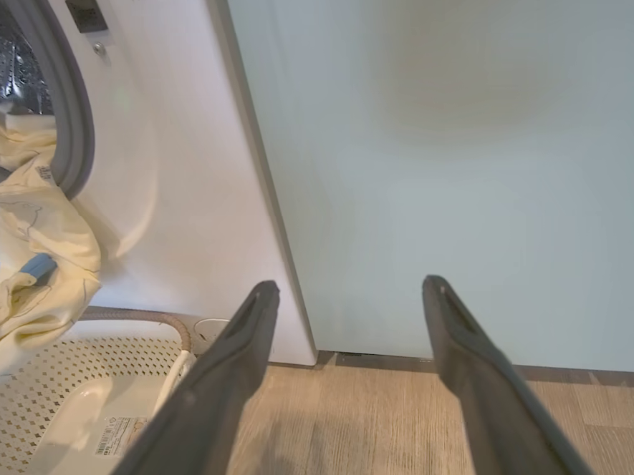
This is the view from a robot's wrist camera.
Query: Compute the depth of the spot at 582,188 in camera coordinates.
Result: 24.5 centimeters.
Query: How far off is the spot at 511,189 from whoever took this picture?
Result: 25.7 centimeters.
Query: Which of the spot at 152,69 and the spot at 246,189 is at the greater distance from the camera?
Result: The spot at 246,189.
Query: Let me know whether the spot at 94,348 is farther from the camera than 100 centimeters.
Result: No.
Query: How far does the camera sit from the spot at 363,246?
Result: 32.8 centimeters.
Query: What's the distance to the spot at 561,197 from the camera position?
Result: 25.3 centimeters.
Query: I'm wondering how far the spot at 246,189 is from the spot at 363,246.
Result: 11.7 centimeters.
